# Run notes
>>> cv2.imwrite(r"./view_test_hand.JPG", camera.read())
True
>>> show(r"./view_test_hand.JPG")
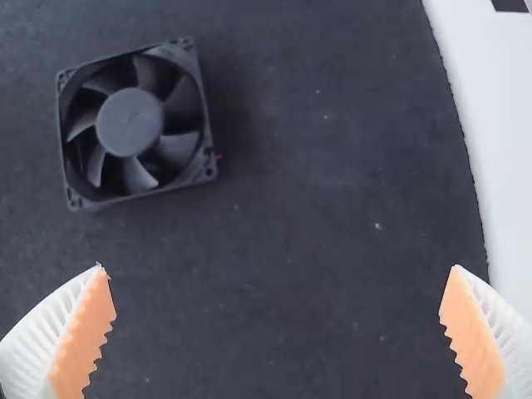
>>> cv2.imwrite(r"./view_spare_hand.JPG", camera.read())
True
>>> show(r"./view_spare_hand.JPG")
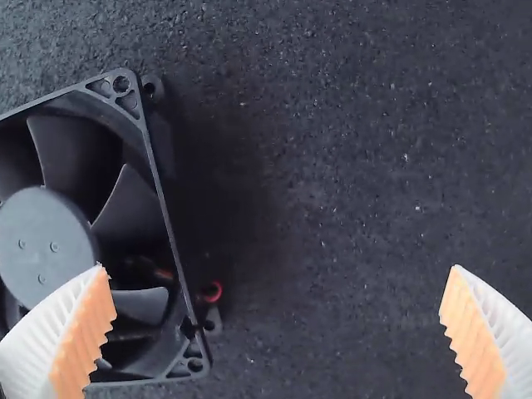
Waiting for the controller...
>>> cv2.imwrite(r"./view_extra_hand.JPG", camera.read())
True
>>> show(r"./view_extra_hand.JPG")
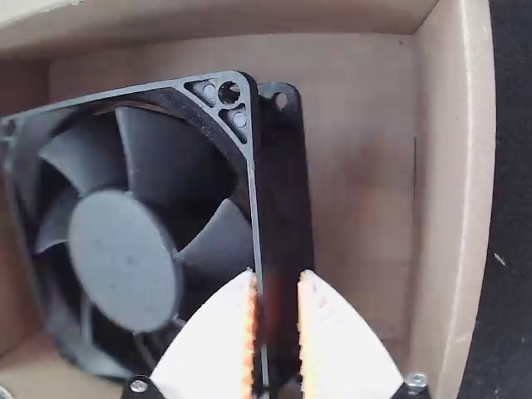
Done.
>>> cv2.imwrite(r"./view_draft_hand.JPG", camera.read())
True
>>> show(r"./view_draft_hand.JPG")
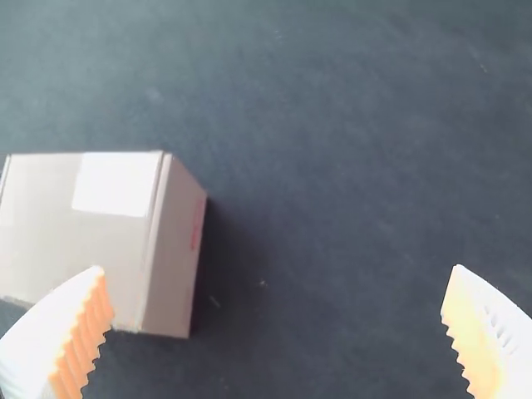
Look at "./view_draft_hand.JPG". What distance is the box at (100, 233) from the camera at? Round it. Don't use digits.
Eleven inches
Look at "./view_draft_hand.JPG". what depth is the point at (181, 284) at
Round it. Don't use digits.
Thirteen inches
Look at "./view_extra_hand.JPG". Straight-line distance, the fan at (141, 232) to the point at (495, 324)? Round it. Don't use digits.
Six inches
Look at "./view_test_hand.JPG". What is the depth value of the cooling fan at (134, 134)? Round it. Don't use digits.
Ten inches
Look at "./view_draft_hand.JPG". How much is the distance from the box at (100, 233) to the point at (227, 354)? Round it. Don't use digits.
Six inches
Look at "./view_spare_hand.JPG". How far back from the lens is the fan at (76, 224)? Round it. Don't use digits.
Five inches
